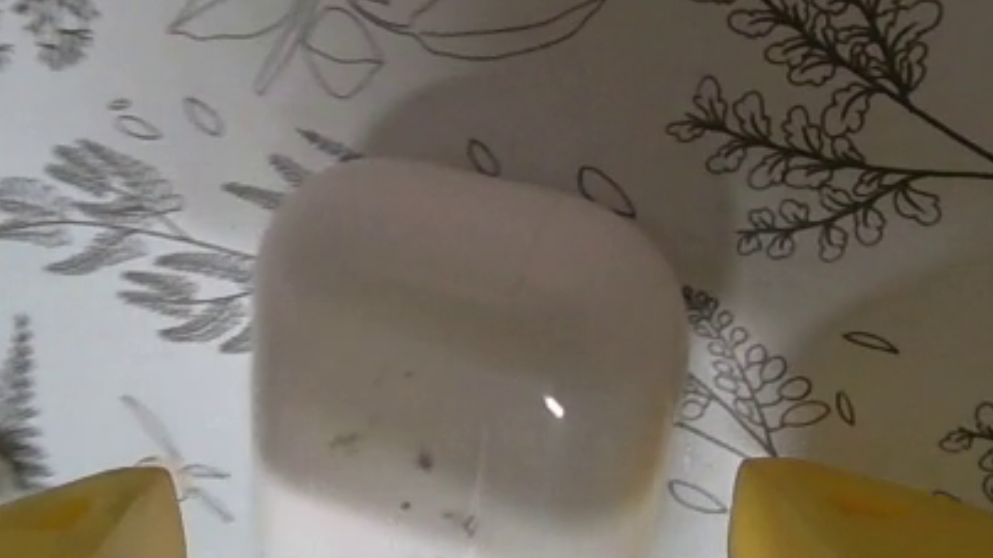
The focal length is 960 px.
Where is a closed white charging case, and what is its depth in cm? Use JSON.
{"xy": [463, 367], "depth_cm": 8.6}
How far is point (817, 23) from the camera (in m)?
0.085
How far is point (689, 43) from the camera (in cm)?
9.0
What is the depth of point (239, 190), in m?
0.115
